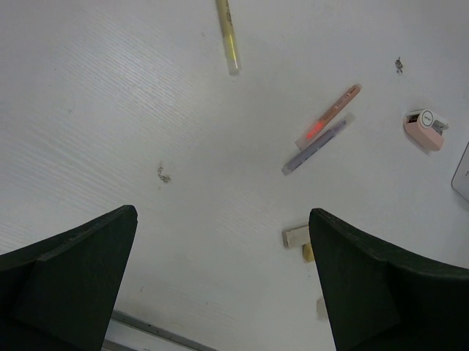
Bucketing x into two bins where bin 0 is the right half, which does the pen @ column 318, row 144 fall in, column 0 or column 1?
Column 0

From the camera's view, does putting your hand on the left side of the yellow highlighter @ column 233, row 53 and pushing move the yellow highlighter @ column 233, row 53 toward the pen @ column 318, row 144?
Yes

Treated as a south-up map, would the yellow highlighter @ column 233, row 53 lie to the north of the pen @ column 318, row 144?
No

